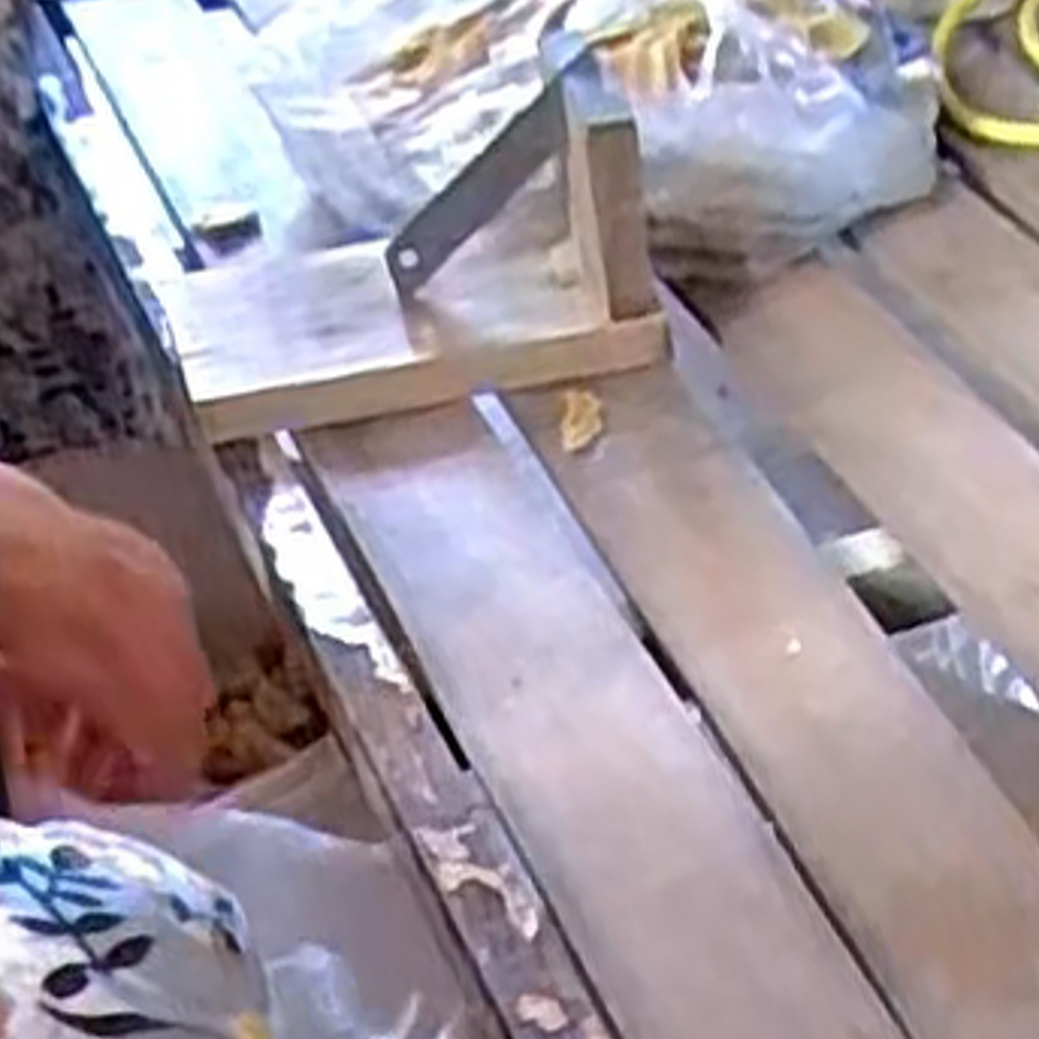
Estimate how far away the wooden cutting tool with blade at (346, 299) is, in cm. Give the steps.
Endpoints: (179, 363), (647, 216)
Physical size ~ 16.3 cm
Apparent size = sqrt((647 - 179)**2 + (363 - 216)**2) = 491 px
Focal length ~ 1940 px
Depth = focal length * physical size / apparent size = 1940 * 16.3 / 491 = 64.4 cm
